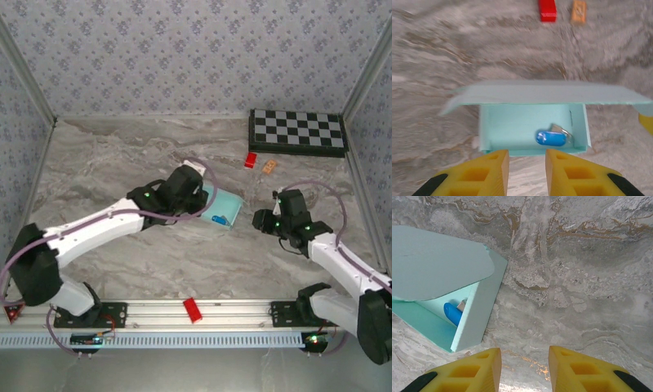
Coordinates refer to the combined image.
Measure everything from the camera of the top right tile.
The off-center distance of the paper box at (514, 122) from the gripper centerline is 2.0 cm left.
The approach-axis offset between the TCP and the paper box at (514, 122) is 15.4 cm.
